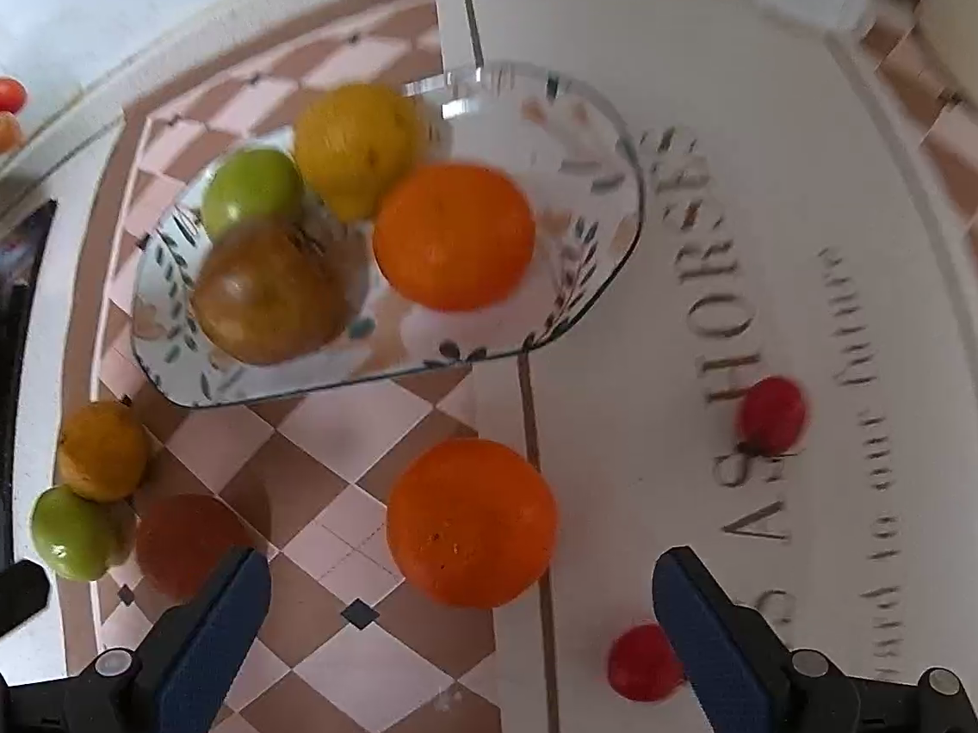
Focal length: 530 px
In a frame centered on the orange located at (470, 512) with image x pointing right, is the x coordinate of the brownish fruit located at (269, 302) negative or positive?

negative

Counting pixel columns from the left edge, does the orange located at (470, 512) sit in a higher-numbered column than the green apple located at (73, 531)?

yes

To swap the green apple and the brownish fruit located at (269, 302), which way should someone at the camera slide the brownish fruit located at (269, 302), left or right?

left

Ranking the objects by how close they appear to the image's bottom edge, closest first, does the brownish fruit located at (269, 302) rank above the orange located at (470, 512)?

no

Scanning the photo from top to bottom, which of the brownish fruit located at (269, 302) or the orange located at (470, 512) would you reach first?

the brownish fruit

